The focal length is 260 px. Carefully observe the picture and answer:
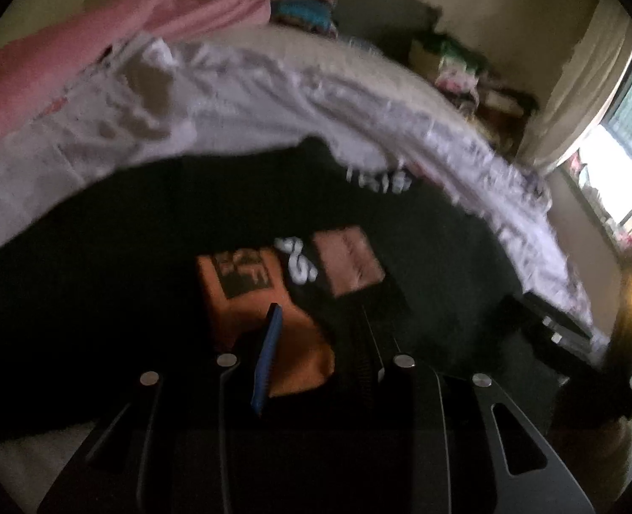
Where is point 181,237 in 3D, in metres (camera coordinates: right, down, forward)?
(-0.080, -0.011, 0.140)

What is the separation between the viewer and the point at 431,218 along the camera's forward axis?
25.0 centimetres

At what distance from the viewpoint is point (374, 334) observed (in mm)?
96

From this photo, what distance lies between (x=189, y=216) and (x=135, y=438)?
5.23 inches

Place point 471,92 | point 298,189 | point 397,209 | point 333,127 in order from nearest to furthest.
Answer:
point 298,189
point 397,209
point 333,127
point 471,92

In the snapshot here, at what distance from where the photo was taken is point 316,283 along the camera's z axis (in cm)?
16.2

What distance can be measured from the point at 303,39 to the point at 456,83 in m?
0.983

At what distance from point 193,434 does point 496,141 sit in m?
2.050

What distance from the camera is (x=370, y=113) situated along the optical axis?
408mm

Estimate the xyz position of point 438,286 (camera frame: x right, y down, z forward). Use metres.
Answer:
(0.102, 0.025, 0.200)

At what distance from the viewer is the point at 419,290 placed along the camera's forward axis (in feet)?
0.621

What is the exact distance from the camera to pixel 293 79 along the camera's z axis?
0.376 meters

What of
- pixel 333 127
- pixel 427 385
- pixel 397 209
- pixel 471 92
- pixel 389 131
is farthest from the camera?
pixel 471 92

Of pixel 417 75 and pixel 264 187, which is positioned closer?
pixel 264 187

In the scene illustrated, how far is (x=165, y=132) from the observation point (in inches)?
6.82

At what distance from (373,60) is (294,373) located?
1418 millimetres

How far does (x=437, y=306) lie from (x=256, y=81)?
36.3cm

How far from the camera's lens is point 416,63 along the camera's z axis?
131.2 centimetres

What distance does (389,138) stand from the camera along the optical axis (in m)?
0.359

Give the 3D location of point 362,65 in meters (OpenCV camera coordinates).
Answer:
(0.184, -0.758, 0.820)

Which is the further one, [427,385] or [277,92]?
[277,92]

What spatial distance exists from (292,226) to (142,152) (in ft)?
0.438

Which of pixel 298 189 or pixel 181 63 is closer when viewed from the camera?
pixel 298 189
